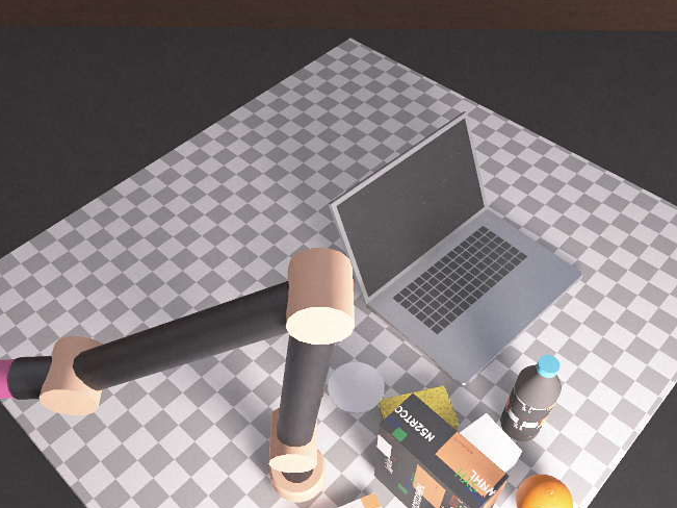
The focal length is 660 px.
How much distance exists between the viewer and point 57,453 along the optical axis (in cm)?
105.5

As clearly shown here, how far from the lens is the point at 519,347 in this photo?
1183 millimetres

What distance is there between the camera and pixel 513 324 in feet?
3.937

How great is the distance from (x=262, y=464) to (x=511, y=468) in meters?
0.394

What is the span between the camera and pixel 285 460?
0.895 m

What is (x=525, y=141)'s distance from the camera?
1.533 metres

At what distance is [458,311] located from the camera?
1216 mm

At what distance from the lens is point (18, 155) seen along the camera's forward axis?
8.445ft

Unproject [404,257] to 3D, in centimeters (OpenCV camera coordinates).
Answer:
(12.5, 0.7, 126.2)

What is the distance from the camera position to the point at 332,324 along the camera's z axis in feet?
2.091

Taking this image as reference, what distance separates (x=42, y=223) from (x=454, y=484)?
1.977 meters

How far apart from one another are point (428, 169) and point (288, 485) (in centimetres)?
62.2

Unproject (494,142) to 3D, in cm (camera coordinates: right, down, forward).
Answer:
(35.7, -25.5, 153.2)

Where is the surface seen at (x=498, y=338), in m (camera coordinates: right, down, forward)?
(0.285, 0.151, 1.180)

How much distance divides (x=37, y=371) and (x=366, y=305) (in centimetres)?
62.2

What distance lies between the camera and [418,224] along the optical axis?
4.151 feet
